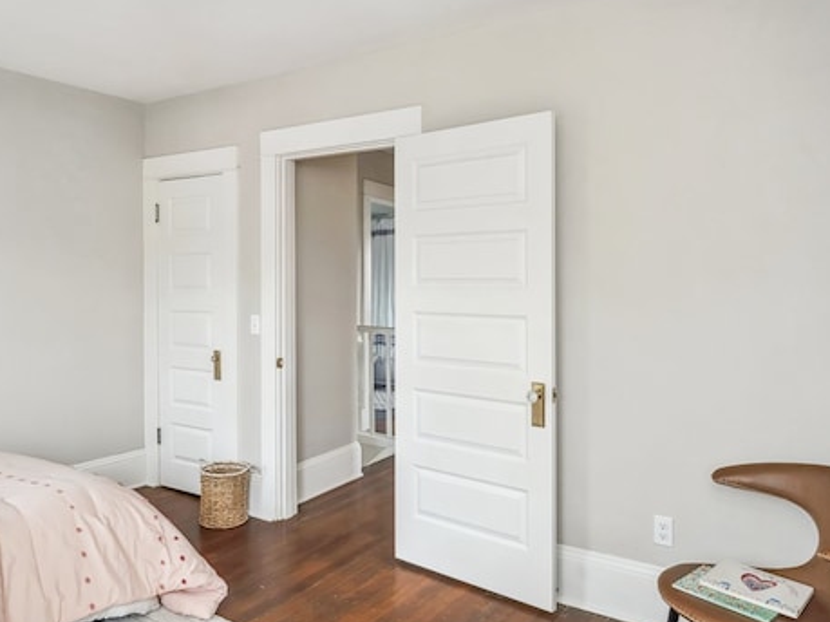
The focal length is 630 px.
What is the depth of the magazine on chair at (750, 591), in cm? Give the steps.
Endpoints: (708, 569), (807, 604)
Real size: about 33.7 cm
Size in the image = sqrt((807 - 708)^2 + (604 - 569)^2) = 105 px
Distance from the camera = focal length * real size / size in the image = 630 * 33.7 / 105 = 202.2 cm
